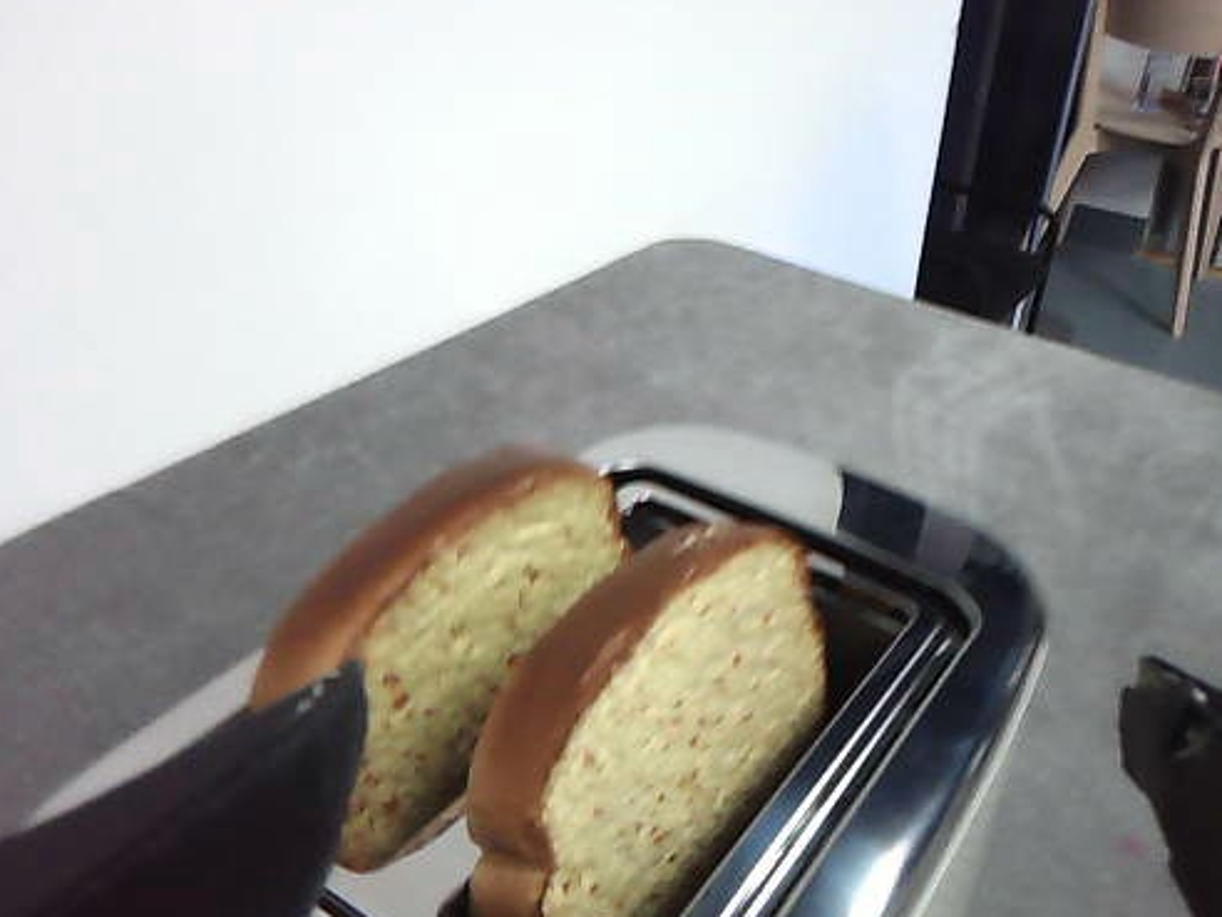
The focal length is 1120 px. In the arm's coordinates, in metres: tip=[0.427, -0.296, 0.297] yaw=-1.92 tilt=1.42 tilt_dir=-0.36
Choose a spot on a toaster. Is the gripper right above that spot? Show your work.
Toaster: at (932, 622)
Where the gripper would land: below the image
Offset right in the image ≈ 0.052 m
Offset up in the image ≈ 0.136 m
Image right, in the arm's axes = (cos(yaw), sin(yaw)) = (cos(-1.92), sin(-1.92)) = (-0.342, -0.940)
Image up, in the arm's axes = (-sin(yaw), cos(yaw)) = (0.940, -0.342)
Move = offset right × image right + offset up × image up = 0.052 × (-0.342, -0.940) + 0.136 × (0.940, -0.342) = (0.110, -0.095) m
New position = tip + move = (0.427, -0.296) + (0.110, -0.095) = (0.537, -0.391) m
Length of the move = √(0.110² + (-0.095)²) = 0.145 m
Lined up (within 0.02 m)? 0.145 ≥ 0.02, so no
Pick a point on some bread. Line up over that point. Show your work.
Bread: at (671, 746)
Where the gripper would land: below the image
Offset right in the image ≈ -0.012 m
Offset up in the image ≈ 0.072 m
Image right, in the arm's axes = (cos(yaw), sin(yaw)) = (cos(-1.92), sin(-1.92)) = (-0.342, -0.940)
Image up, in the arm's axes = (-sin(yaw), cos(yaw)) = (0.940, -0.342)
Move = offset right × image right + offset up × image up = -0.012 × (-0.342, -0.940) + 0.072 × (0.940, -0.342) = (0.072, -0.013) m
New position = tip + move = (0.427, -0.296) + (0.072, -0.013) = (0.499, -0.309) m
Length of the move = √(0.072² + (-0.013)²) = 0.073 m
Lined up to begin with (within 0.02 m)? 0.073 ≥ 0.02, so no
